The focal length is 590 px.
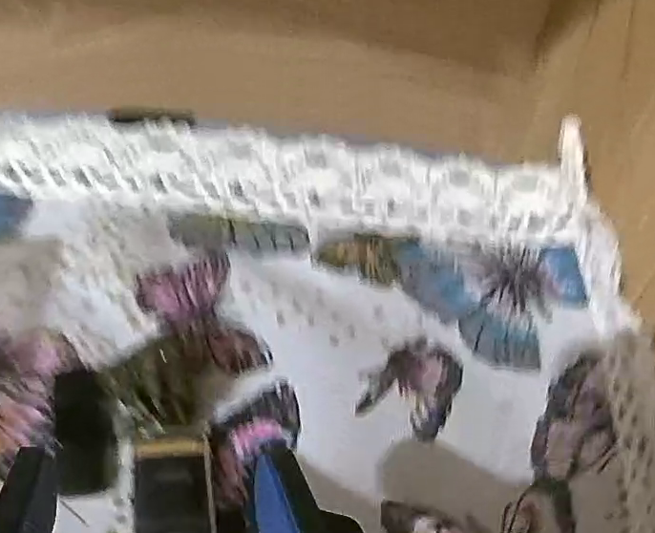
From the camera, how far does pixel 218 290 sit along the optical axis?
0.21 m

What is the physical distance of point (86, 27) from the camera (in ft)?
0.88

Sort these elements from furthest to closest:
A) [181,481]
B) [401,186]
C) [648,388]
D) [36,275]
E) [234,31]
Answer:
[234,31]
[401,186]
[36,275]
[648,388]
[181,481]

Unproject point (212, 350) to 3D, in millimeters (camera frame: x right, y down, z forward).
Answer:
(-39, 28, 196)

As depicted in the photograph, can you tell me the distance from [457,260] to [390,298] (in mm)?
36

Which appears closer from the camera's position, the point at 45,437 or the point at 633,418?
the point at 45,437

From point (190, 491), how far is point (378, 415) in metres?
0.07

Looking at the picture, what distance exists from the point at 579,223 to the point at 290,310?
0.420ft

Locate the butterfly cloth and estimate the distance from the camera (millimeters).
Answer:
[454, 359], 213 millimeters

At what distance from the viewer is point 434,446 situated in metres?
0.19

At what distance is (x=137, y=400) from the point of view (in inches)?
6.95

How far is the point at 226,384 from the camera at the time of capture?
189mm

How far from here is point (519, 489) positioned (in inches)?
7.29

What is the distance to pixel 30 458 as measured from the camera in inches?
3.72

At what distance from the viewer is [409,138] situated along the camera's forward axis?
0.33 metres

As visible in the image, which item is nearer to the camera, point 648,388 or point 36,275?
point 648,388

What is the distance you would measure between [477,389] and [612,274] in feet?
0.22

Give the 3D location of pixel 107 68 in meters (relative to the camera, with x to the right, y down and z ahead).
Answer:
(-0.110, -0.107, 0.285)
